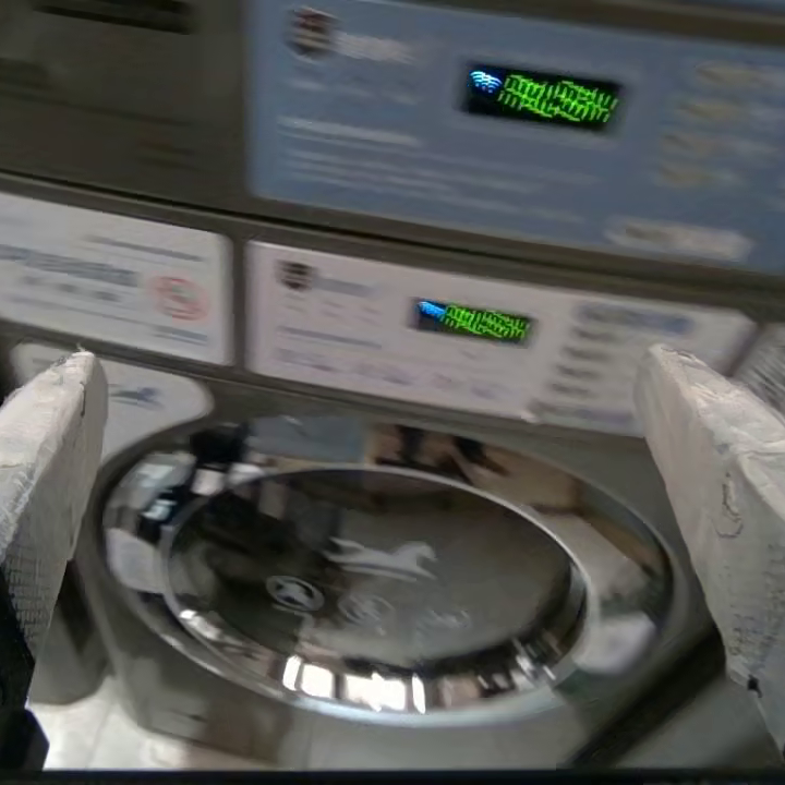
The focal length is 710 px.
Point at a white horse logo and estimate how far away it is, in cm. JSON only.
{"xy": [396, 563], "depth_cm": 67.5}
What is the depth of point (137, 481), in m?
0.623
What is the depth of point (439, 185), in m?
0.361
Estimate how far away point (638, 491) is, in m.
0.532
